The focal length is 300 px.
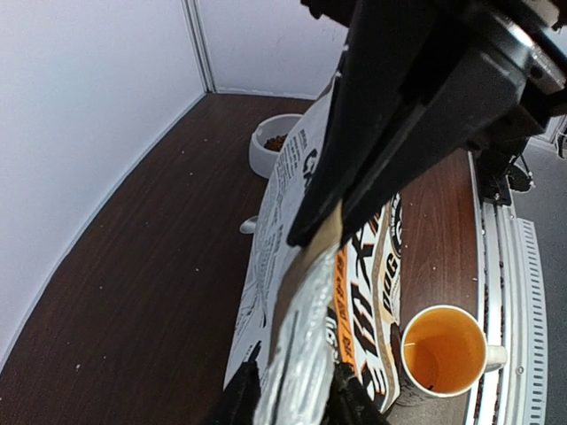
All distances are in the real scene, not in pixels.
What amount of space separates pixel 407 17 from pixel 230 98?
79.4cm

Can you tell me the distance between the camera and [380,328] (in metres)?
0.187

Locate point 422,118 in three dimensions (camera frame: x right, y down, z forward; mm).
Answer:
(33, -26, 68)

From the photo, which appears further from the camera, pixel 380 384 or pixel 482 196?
pixel 482 196

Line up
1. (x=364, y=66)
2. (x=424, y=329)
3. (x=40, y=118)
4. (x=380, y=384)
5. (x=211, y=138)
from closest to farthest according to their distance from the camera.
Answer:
(x=364, y=66)
(x=380, y=384)
(x=424, y=329)
(x=40, y=118)
(x=211, y=138)

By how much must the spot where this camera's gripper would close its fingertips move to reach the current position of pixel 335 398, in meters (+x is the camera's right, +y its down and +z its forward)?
(0.011, -0.004, -0.021)

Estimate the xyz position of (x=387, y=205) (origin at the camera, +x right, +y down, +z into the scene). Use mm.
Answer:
(82, -13, 245)

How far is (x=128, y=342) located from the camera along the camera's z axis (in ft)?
1.195

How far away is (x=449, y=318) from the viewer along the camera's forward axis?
10.08 inches

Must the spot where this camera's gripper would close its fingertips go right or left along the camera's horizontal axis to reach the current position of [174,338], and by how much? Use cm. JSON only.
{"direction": "left", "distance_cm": 16.2}

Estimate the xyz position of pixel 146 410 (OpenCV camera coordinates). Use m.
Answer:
(-0.188, 0.245, 0.303)

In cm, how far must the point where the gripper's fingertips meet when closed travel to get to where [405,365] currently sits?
17.3

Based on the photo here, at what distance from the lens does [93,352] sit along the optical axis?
35.2 centimetres

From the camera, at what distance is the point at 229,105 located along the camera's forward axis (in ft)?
2.431

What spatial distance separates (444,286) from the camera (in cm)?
38.5

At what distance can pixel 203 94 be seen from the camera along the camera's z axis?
32.28 inches

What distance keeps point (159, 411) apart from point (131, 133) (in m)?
0.579

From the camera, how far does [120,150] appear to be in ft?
1.935

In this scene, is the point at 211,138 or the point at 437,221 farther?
the point at 211,138

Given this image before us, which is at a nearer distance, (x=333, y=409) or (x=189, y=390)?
(x=333, y=409)

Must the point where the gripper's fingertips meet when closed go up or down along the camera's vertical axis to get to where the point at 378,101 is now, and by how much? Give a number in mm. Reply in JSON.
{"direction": "up", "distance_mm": 83}

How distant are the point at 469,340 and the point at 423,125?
0.870 feet

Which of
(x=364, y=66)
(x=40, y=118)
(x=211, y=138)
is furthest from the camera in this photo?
(x=211, y=138)

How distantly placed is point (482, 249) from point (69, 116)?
77.6 cm

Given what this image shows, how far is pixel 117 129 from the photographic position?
567 mm

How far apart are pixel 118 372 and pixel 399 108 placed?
1.476 feet

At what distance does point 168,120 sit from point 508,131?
0.787m
